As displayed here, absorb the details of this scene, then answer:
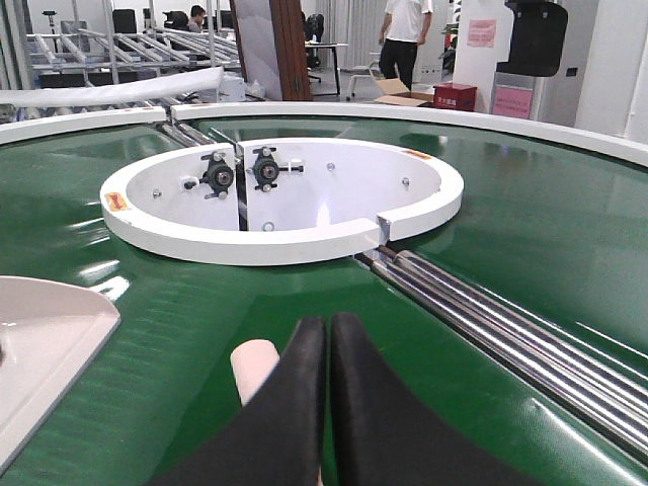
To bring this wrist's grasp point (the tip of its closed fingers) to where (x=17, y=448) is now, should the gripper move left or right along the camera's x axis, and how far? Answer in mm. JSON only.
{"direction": "left", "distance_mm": 235}

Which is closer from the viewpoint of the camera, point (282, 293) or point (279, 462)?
point (279, 462)

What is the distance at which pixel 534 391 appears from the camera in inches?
17.87

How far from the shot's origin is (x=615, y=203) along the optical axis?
920mm

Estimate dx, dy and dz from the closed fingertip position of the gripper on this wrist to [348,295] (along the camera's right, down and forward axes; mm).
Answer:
(29, 52, 483)

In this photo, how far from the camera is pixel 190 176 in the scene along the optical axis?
3.448ft

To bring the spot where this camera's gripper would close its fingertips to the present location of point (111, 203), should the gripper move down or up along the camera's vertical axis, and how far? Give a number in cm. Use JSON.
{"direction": "up", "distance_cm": 6.8}

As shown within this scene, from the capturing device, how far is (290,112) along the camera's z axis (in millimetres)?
1667

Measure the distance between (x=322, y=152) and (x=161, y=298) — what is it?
2.179 ft

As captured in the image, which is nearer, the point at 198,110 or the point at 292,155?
the point at 292,155

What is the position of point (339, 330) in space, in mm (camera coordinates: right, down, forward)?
(3, 22, 107)

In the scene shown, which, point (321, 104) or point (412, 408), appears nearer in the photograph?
point (412, 408)

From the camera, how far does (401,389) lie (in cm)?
8.5

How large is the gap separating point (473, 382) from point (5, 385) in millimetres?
420

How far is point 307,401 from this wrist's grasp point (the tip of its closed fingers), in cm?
4.0

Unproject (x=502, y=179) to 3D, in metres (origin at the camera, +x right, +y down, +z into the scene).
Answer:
(0.371, -0.100, 1.047)

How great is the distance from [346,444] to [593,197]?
99.5 cm

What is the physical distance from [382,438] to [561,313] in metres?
0.575

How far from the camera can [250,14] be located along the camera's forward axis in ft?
7.014

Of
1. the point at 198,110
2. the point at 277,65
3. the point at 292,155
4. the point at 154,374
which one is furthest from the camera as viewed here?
the point at 277,65

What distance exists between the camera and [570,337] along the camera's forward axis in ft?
1.742

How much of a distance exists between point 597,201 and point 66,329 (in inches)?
34.68

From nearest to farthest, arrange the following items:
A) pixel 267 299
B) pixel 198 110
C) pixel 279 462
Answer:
pixel 279 462 → pixel 267 299 → pixel 198 110

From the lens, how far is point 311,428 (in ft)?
0.241

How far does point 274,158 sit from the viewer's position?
3.802ft

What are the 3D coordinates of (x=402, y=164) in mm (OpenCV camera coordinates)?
(168, -135, 1076)

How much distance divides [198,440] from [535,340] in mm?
346
